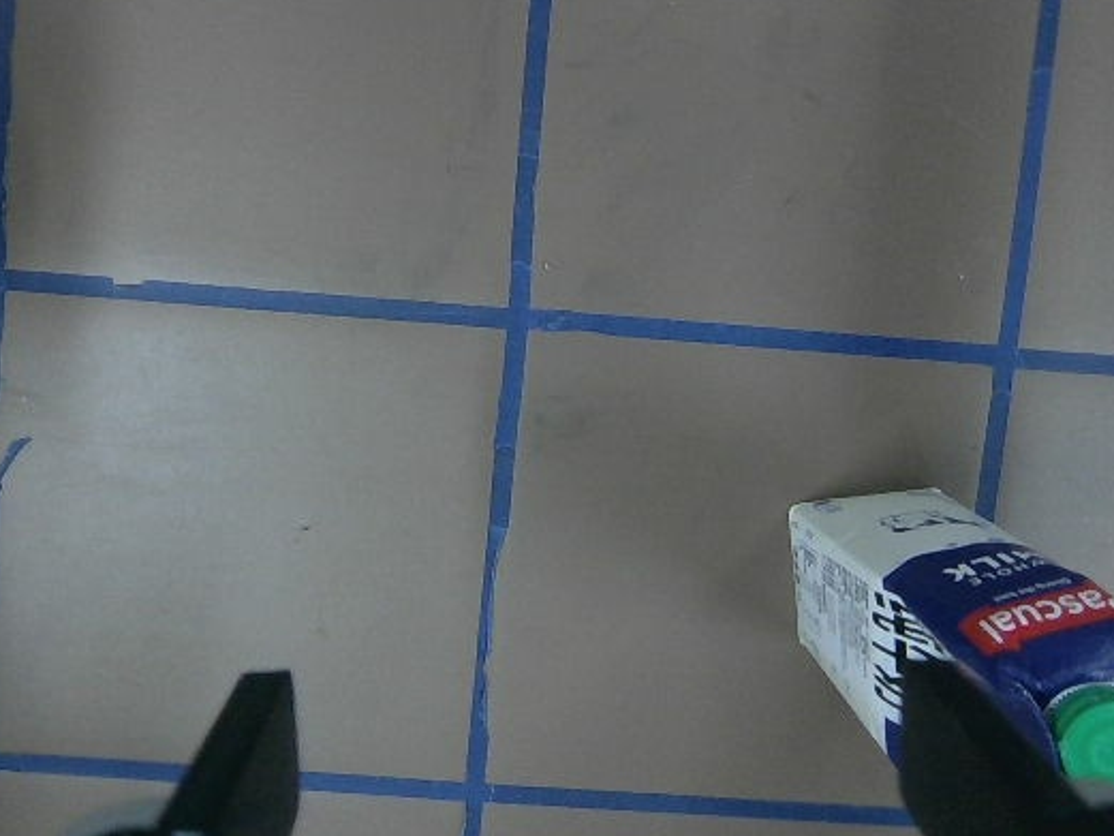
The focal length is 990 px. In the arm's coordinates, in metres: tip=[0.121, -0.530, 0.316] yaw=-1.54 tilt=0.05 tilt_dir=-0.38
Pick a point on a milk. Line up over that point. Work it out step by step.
Milk: pixel (984, 640)
Going straight down, the gripper lands at: (532, 416)
Error right in the picture ≈ 0.140 m
Error up in the picture ≈ -0.054 m
Picture right, in the arm's axes = (cos(yaw), sin(yaw)) = (cos(-1.54), sin(-1.54)) = (0.031, -1.000)
Picture up, in the arm's axes = (-sin(yaw), cos(yaw)) = (1.000, 0.031)
Move = error right × picture right + error up × picture up = 0.140 × (0.031, -1.000) + (-0.054) × (1.000, 0.031) = (-0.050, -0.142) m
New position = tip + move = (0.121, -0.530) + (-0.050, -0.142) = (0.071, -0.672) m
Length of the move = √((-0.050)² + (-0.142)²) = 0.151 m
Lined up before moving (within 0.02 m)? 0.151 ≥ 0.02, so no
